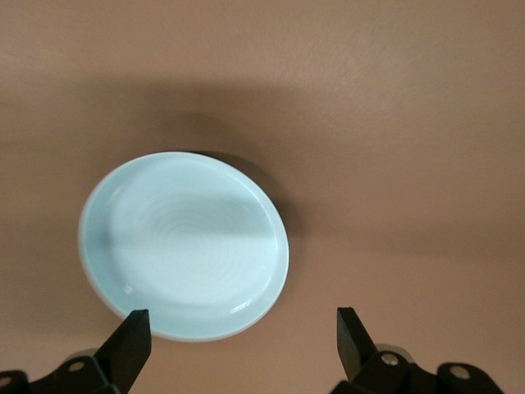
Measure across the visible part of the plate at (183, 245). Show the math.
True span ≈ 18.4 cm
Edge pixels: (88, 198), (279, 293)
Apparent span = √((279 − 88)² + (293 − 198)²) = 213 px
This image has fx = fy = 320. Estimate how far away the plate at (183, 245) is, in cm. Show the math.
Depth = focal length × true span / apparent span = 320 × 18.4 / 213 = 27.6 cm
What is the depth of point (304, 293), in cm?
30.0
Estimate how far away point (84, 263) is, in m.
0.284
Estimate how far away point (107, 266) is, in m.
0.294
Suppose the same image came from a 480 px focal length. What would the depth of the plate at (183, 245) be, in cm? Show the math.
Depth = focal length × true span / apparent span = 480 × 18.4 / 213 = 41.5 cm
